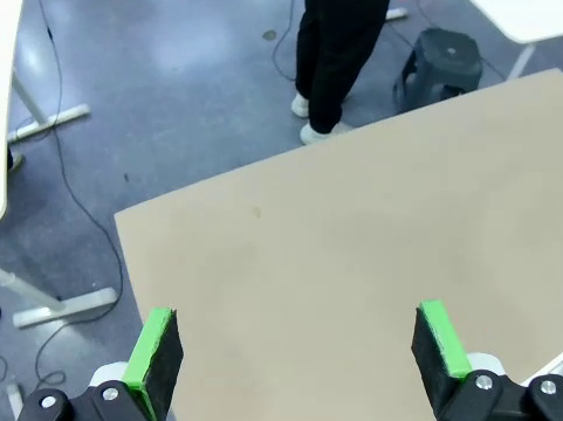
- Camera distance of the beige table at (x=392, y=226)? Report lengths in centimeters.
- 76.8 centimeters.
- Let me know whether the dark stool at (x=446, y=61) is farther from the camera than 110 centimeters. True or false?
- True
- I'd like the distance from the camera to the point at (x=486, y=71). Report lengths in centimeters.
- 214.5 centimeters.
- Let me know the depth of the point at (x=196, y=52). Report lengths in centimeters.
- Roughly 219.1 centimeters from the viewpoint.
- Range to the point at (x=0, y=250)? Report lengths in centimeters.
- Depth: 168.8 centimeters.
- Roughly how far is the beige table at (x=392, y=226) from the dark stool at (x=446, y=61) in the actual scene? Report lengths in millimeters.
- About 1158 millimeters apart.
